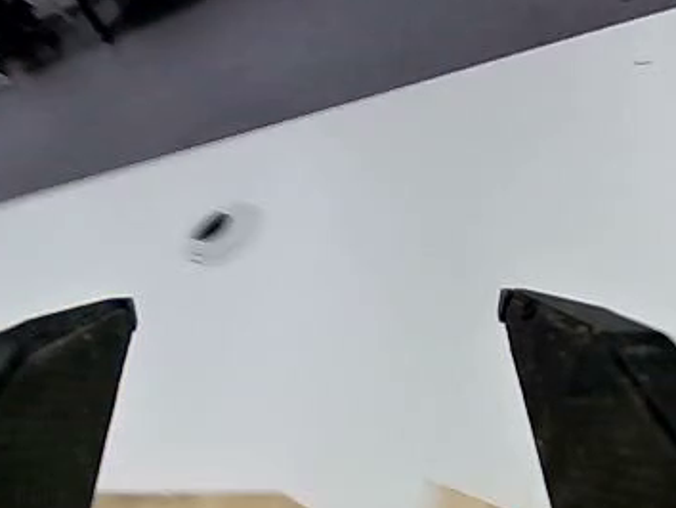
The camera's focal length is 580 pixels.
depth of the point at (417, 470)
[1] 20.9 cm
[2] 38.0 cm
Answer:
1
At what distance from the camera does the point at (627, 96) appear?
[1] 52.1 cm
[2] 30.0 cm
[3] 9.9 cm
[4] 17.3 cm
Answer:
2
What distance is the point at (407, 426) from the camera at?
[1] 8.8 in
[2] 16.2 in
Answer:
1
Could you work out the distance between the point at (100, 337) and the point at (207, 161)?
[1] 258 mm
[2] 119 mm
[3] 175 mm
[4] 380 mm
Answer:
4
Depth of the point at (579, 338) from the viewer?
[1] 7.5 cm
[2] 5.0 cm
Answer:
1
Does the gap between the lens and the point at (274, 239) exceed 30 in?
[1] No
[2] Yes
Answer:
1
